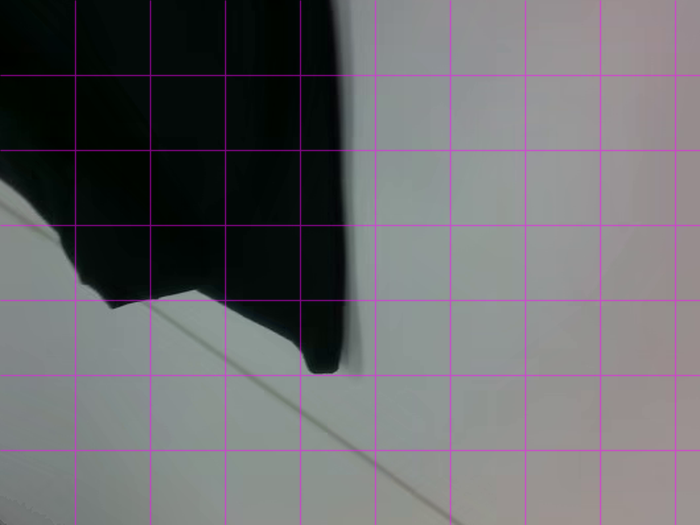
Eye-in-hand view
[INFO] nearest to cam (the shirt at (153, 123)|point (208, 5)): point (208, 5)
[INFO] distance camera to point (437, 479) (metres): 0.301
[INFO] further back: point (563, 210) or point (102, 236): point (102, 236)
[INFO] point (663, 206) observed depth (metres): 0.182
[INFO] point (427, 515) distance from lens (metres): 0.319
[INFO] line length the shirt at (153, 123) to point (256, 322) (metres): 0.087
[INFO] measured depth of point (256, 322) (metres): 0.313
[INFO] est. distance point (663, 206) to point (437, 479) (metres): 0.155
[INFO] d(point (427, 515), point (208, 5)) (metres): 0.207
